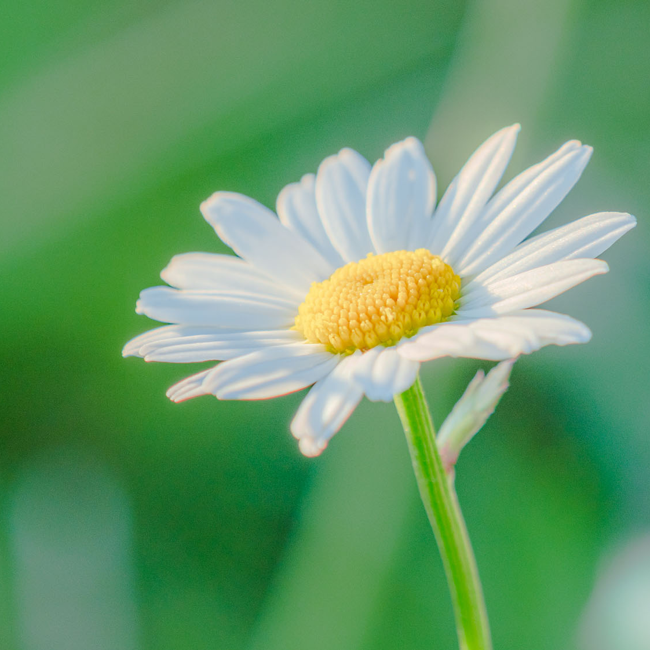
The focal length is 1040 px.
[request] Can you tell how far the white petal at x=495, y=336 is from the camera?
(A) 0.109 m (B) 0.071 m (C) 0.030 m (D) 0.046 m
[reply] (B) 0.071 m
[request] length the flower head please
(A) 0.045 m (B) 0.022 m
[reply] (A) 0.045 m
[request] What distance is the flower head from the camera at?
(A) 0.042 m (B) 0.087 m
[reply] (B) 0.087 m
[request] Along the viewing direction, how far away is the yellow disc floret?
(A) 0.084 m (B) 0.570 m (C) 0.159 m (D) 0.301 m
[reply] (A) 0.084 m
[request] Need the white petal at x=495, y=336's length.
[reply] 0.013 m
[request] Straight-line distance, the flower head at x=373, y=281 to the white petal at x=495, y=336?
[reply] 0.019 m
